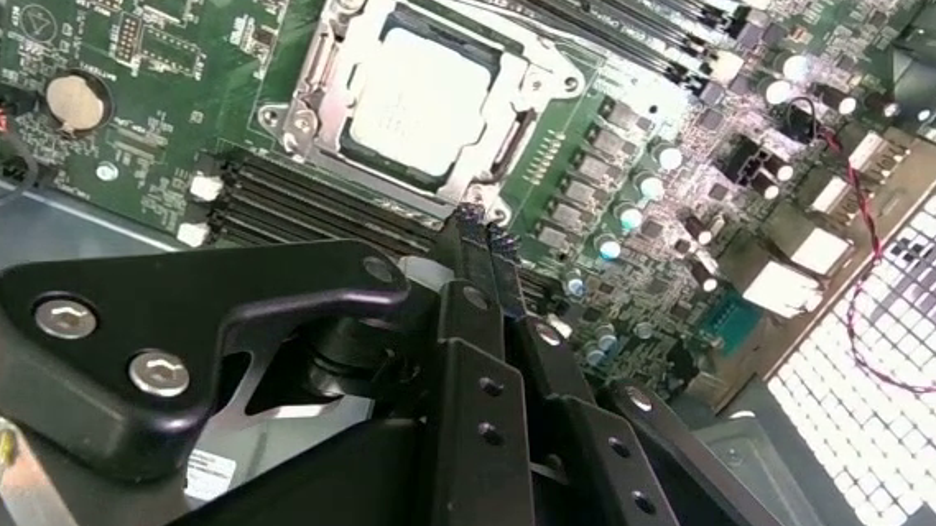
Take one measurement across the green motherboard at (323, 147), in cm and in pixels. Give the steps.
True size ≈ 29.5 cm
Edge pixels: (32, 147), (816, 147)
Apparent size = 816 - 32 = 784 px
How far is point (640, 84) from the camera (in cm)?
23.1
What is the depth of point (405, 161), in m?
0.239
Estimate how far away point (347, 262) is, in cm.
11.0
